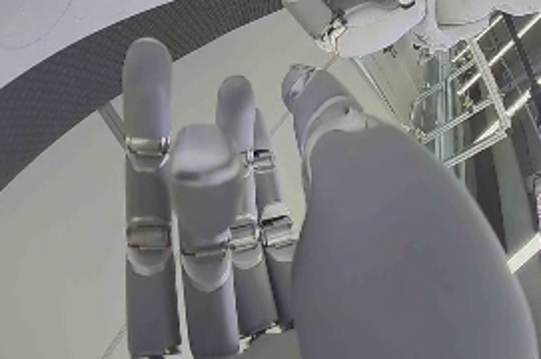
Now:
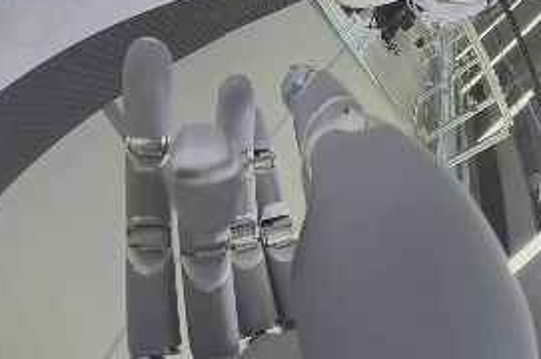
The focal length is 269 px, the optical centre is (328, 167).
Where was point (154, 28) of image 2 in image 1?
[147, 30]
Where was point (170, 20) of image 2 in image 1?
[164, 22]
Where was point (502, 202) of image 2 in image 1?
[499, 203]
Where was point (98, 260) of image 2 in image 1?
[94, 262]
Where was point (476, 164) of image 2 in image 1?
[473, 166]
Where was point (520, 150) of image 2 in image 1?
[516, 151]
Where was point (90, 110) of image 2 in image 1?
[84, 113]
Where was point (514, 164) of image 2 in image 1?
[511, 166]
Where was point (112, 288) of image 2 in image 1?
[109, 290]
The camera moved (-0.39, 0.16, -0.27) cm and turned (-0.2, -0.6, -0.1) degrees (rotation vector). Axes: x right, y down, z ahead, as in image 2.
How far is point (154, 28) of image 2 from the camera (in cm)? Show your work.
In image 1: (147, 30)
Lens distortion: too large to triangulate
Depth: about 27.0 cm
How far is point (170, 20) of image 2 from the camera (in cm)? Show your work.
In image 1: (164, 22)
Lens distortion: too large to triangulate
Depth: about 28.7 cm
